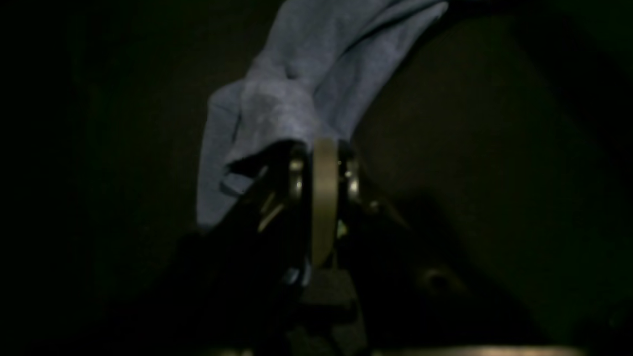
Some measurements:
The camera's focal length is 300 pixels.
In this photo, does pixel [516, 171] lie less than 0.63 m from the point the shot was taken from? Yes.
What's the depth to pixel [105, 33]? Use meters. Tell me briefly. About 0.326 m from the camera.
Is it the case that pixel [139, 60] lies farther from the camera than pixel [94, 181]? Yes.
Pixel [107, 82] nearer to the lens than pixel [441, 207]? No.
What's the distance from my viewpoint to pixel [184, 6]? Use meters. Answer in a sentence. Pixel [184, 6] sits about 0.342 m away.
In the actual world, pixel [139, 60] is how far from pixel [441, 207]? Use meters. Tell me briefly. Roughly 0.332 m.
